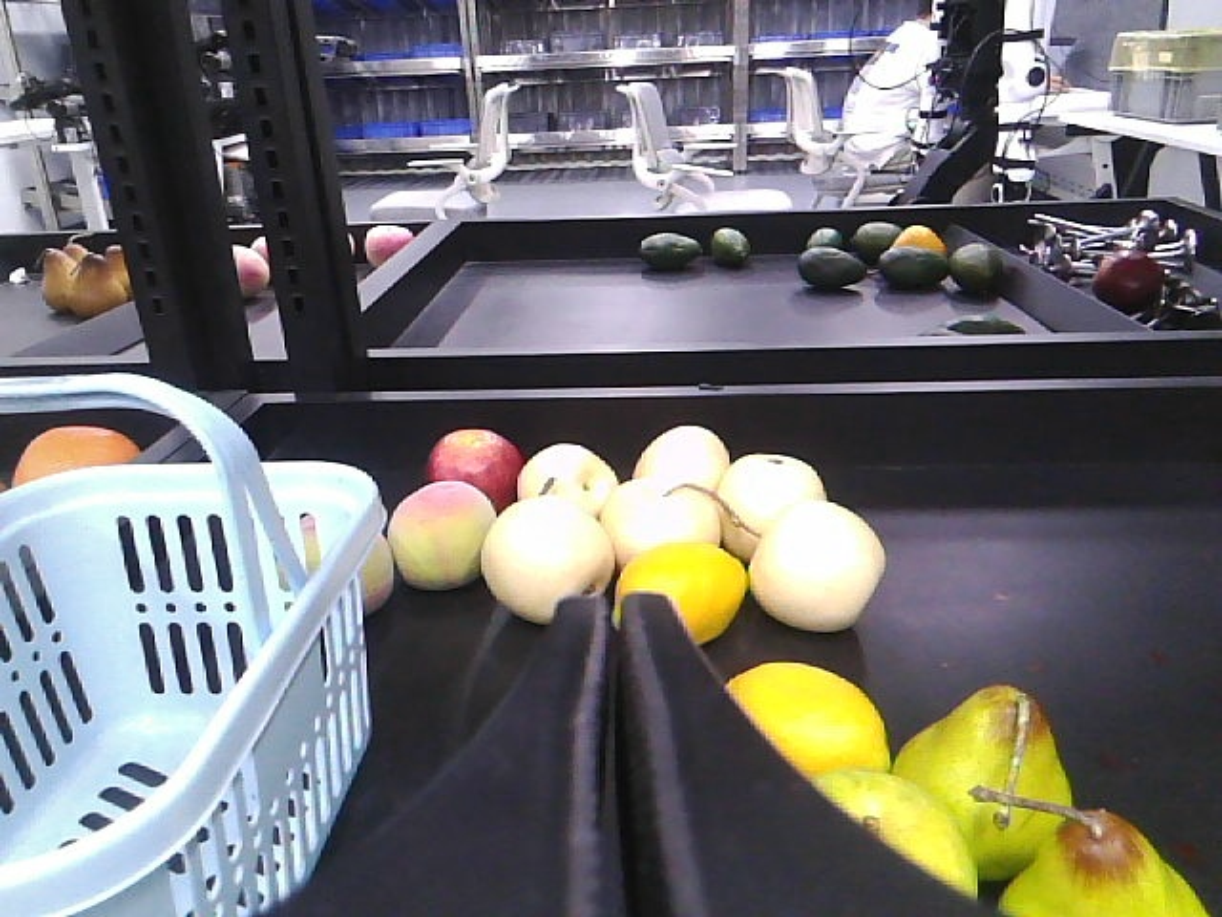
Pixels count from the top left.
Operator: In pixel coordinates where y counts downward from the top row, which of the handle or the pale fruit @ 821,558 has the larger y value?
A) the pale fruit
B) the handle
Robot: A)
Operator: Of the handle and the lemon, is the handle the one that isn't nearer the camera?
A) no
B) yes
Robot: A)
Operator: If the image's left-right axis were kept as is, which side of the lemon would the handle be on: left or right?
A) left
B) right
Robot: A)
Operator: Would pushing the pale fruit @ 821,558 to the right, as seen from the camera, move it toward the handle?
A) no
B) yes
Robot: A)
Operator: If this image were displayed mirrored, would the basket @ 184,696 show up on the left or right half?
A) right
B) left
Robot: A)
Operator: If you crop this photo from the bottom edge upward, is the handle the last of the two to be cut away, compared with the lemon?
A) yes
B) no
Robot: A)
